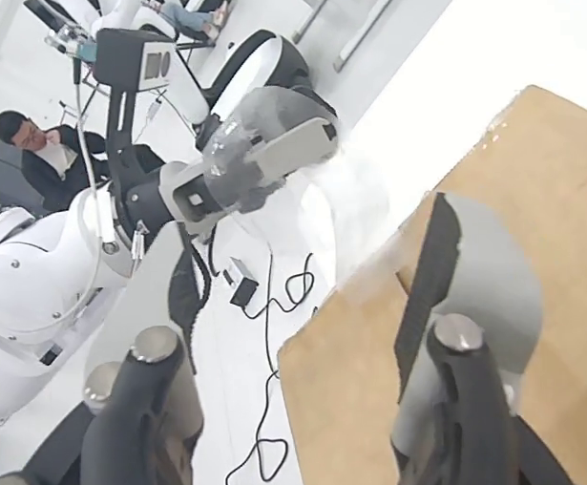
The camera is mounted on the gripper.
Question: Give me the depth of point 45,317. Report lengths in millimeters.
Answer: It's roughly 326 mm from the lens.

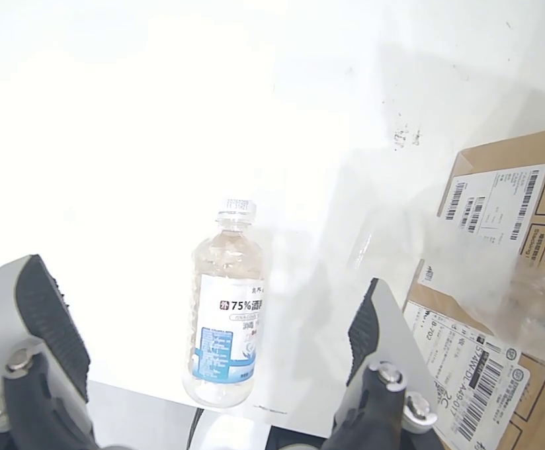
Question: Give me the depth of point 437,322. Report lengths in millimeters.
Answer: It's roughly 270 mm from the lens.

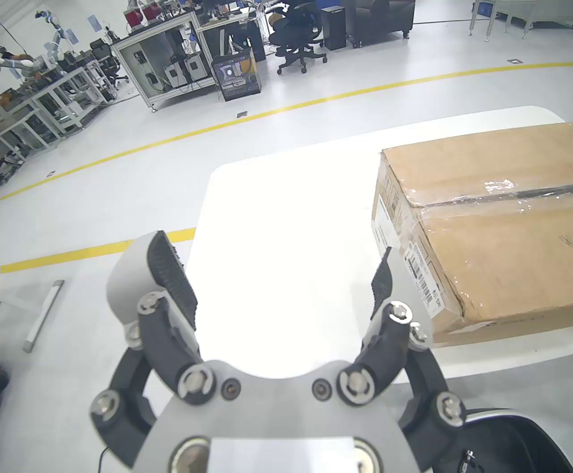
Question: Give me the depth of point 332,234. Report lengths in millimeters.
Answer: It's roughly 380 mm from the lens.

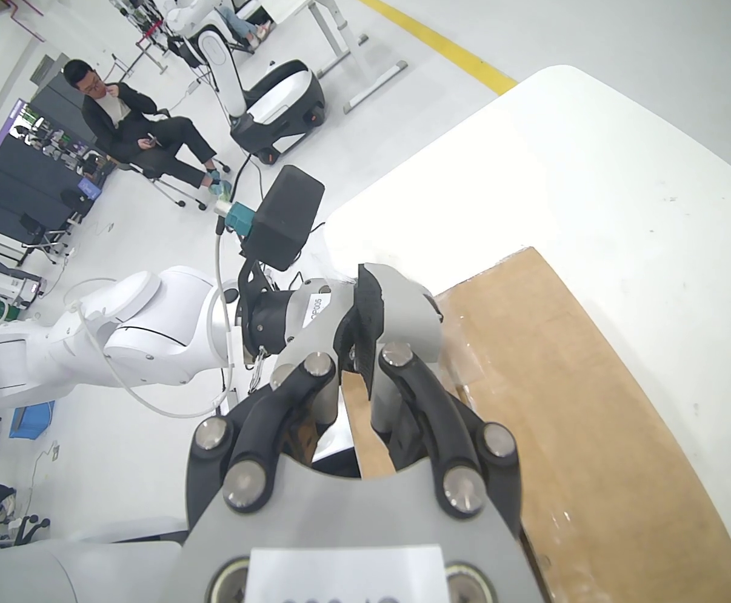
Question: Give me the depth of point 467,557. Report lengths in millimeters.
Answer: It's roughly 50 mm from the lens.

